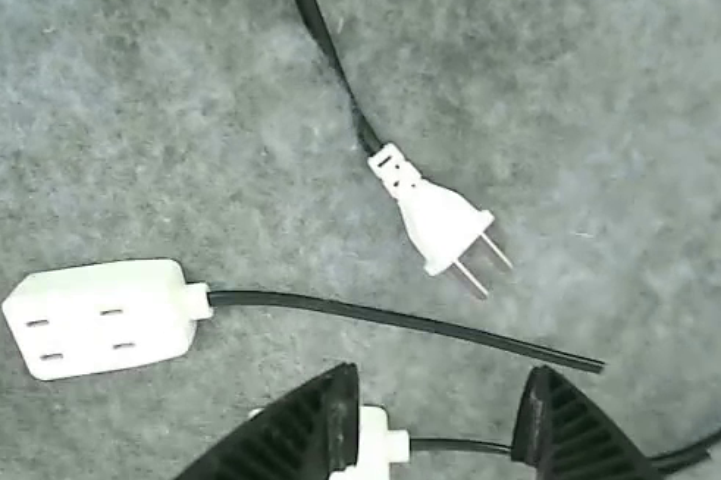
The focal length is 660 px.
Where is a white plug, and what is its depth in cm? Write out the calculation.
Location: (100, 317)
Opposite edges: (100, 265), (116, 369)
Span in pixels = sqrt((116 - 100)^2 + (369 - 265)^2) = 105 px
Real span ≈ 3.2 cm
Depth = focal length * real span / span in pixels = 660 * 3.2 / 105 = 20.1 cm
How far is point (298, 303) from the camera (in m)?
0.211
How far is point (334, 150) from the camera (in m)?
0.193
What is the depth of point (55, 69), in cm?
18.3
